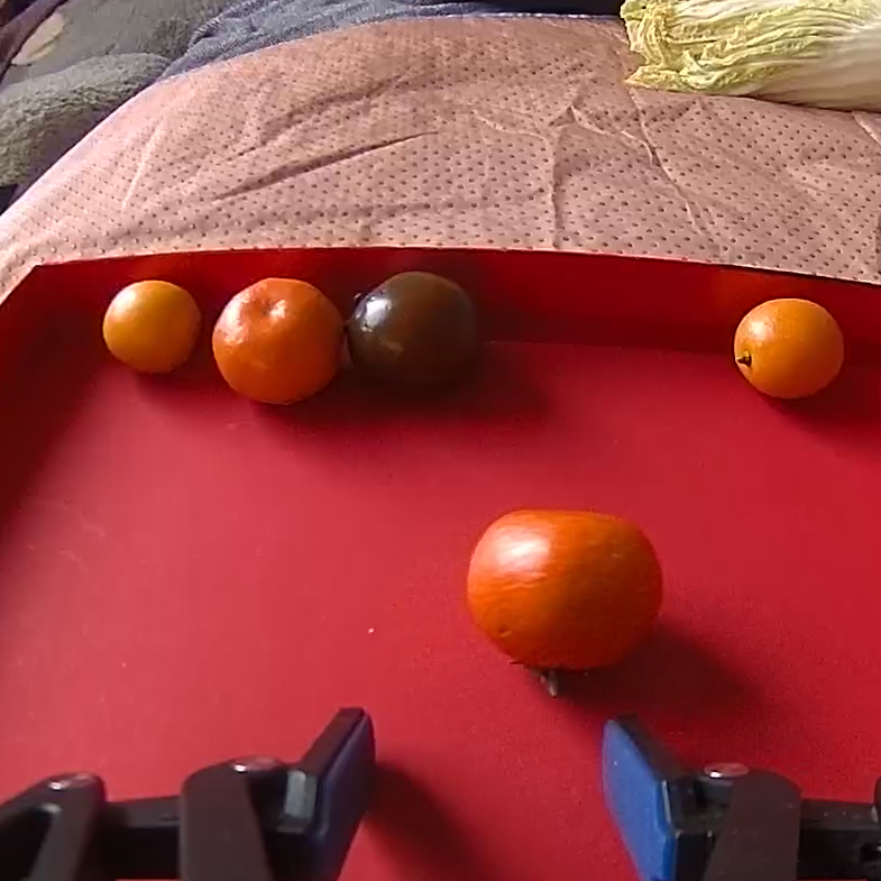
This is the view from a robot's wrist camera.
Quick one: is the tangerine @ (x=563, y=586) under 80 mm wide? Yes
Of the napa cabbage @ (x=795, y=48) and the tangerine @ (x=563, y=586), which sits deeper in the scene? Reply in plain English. Of the napa cabbage @ (x=795, y=48) and the tangerine @ (x=563, y=586), the camera is farther from the napa cabbage.
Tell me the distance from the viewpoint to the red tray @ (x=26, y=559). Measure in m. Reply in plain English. In this image, the depth of the red tray @ (x=26, y=559) is roughly 0.21 m.
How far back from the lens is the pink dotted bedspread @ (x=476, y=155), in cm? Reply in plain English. Measured from the camera, the pink dotted bedspread @ (x=476, y=155) is 36 cm away.
